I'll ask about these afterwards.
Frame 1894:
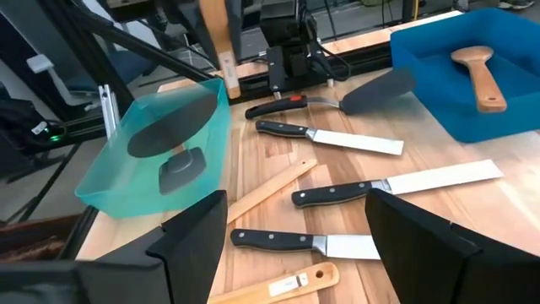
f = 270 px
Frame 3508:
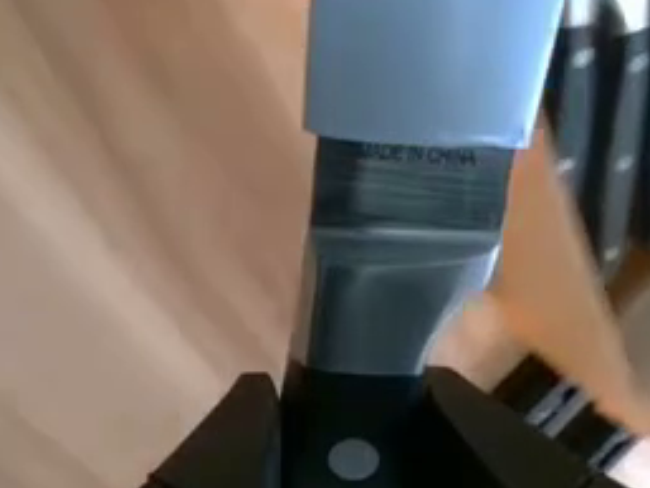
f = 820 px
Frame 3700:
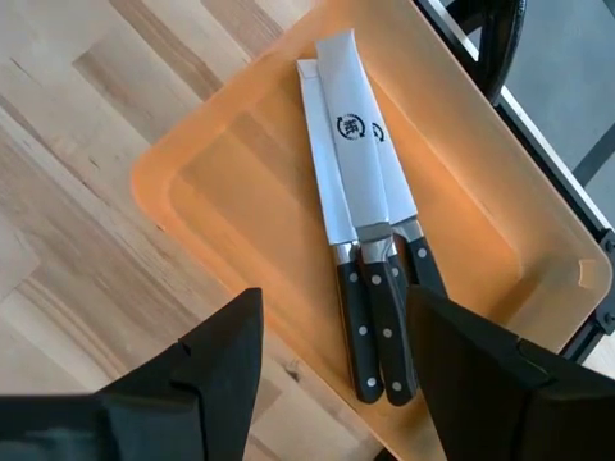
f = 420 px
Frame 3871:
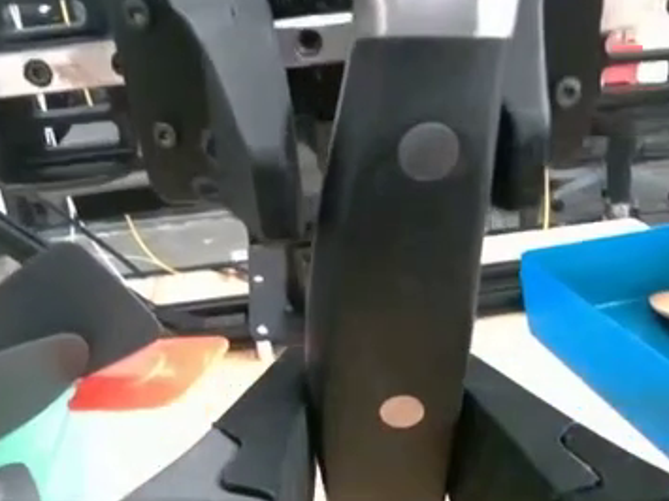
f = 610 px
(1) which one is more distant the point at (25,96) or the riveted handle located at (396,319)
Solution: the point at (25,96)
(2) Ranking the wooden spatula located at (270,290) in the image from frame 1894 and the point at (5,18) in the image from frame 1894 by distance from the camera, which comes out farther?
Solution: the point at (5,18) in the image from frame 1894
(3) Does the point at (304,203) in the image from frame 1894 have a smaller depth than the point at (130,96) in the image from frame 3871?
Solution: no
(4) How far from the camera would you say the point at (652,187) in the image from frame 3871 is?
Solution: approx. 321.7 centimetres
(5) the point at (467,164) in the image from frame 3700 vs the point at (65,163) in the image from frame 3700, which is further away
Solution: the point at (467,164) in the image from frame 3700
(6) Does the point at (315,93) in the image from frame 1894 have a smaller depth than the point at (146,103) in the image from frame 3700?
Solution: no
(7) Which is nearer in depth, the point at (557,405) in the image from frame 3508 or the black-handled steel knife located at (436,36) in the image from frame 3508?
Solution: the black-handled steel knife located at (436,36) in the image from frame 3508
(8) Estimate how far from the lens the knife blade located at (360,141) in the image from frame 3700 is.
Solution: approx. 26.9 centimetres
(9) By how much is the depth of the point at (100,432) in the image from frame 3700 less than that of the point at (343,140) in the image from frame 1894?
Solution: 37.1 centimetres
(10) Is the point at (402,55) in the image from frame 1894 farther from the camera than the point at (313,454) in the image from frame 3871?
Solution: yes
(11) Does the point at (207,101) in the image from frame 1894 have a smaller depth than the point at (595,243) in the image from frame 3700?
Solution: no
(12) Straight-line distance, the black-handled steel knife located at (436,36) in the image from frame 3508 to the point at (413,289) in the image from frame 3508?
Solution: approx. 2.7 centimetres
